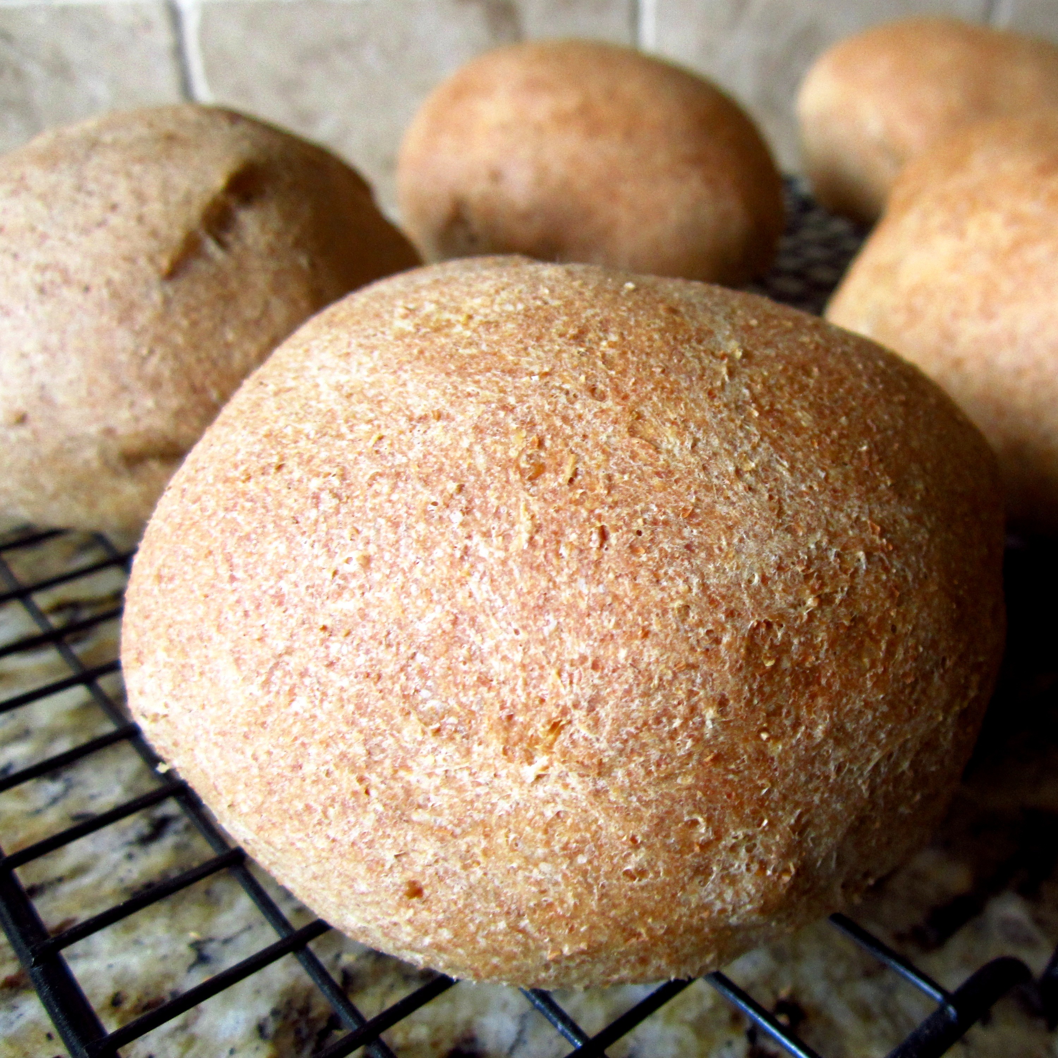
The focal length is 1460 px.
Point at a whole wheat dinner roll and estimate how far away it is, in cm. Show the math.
Location: (575, 618)
Opposite edges: (123, 632), (998, 604)
Size in pixels = sqrt((998 - 123)^2 + (632 - 604)^2) = 875 px
Physical size: about 9.0 cm
Depth = focal length * physical size / size in pixels = 1460 * 9.0 / 875 = 15.0 cm
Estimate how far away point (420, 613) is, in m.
0.144
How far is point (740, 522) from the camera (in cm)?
14.9
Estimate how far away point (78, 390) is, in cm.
19.6
